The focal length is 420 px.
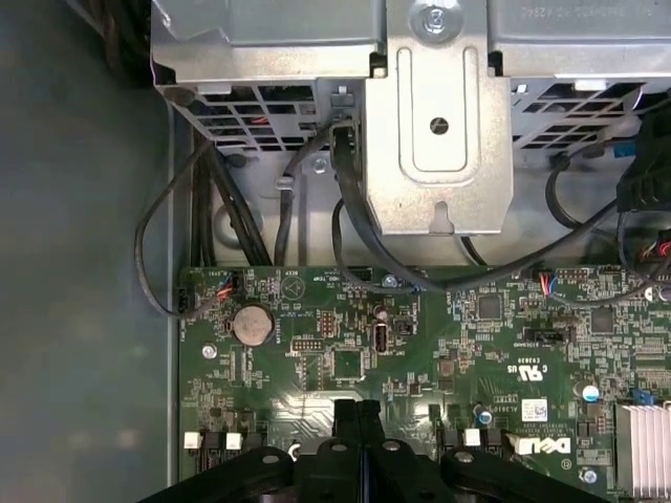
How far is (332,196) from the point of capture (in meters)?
0.233

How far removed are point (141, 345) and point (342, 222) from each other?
11.8 centimetres

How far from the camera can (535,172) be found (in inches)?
9.15

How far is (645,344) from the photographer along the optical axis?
0.212m

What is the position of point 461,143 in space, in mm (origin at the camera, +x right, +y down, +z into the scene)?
(42, -37, 136)

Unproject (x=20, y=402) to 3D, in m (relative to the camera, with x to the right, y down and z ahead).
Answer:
(-0.086, 0.041, 0.114)

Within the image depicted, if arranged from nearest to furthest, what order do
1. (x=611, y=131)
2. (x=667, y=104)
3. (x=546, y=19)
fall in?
(x=546, y=19) → (x=667, y=104) → (x=611, y=131)

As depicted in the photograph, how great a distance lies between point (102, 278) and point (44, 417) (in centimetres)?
5.1

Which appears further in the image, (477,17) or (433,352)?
(433,352)

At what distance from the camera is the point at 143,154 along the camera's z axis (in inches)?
7.32

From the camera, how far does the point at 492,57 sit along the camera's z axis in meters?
0.141

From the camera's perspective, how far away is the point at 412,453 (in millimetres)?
107

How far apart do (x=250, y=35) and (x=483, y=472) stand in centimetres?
14.9

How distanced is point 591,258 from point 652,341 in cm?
5.0

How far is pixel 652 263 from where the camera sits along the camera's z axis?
0.208 m

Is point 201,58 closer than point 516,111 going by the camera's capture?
Yes

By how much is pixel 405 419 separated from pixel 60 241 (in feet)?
0.569

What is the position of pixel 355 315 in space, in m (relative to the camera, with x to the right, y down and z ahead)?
(0.012, 0.031, 0.216)

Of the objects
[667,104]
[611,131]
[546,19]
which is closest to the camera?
[546,19]

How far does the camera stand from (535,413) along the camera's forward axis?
0.212m

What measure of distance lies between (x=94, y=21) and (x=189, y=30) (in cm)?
3.5

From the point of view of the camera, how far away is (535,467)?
0.692 feet

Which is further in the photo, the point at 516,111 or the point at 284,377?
the point at 284,377
